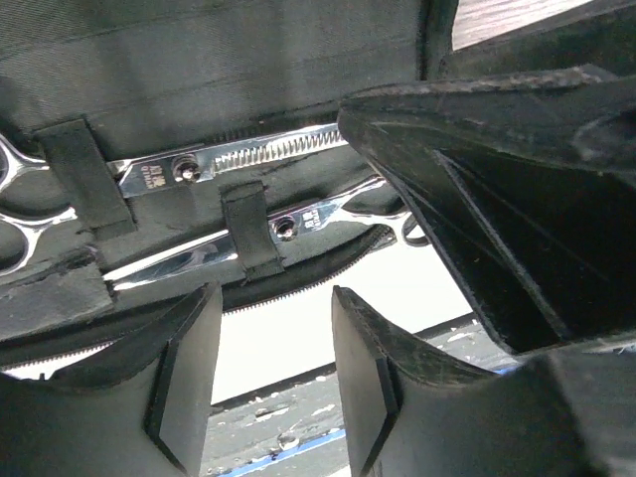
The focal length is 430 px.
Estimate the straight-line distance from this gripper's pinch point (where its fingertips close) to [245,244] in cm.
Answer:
2.5

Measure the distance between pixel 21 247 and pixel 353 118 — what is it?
114mm

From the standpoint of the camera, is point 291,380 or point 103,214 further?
point 291,380

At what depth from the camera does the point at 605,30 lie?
9.8 cm

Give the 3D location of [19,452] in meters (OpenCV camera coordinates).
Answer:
(-0.029, 0.021, 0.039)

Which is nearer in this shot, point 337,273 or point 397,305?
point 337,273

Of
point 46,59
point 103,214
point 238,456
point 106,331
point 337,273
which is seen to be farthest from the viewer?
point 238,456

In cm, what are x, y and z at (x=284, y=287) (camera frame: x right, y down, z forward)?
(-1.4, 2.1, 18.2)

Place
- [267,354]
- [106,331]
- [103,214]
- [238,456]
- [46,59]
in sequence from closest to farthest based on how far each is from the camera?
[46,59] → [103,214] → [106,331] → [267,354] → [238,456]

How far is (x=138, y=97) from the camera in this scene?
0.409 ft

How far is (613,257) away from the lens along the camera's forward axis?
82mm

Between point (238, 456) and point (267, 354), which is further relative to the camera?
point (238, 456)

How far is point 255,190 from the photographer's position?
0.16 meters

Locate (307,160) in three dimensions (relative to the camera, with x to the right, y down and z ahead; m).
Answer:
(-0.004, -0.029, 0.159)

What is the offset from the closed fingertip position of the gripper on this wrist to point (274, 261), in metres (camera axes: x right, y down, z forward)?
(-0.002, -0.009, 0.026)

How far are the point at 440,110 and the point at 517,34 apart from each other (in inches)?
1.69

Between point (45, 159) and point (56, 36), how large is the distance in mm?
34

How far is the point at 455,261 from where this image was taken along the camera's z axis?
0.381 ft

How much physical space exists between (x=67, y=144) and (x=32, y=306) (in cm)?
6.3

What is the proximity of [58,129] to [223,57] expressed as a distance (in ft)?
0.17

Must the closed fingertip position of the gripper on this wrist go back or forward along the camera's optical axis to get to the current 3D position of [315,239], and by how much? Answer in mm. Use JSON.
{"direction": "forward", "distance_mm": 31}

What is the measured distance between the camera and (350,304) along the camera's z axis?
0.387 feet

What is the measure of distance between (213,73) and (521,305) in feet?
0.35

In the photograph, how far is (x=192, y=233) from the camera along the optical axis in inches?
6.18

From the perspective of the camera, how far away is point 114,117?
4.91 inches

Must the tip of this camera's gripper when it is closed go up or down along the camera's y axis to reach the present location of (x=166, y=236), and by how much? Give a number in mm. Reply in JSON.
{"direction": "up", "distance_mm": 20}

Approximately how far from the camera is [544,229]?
9.1 cm
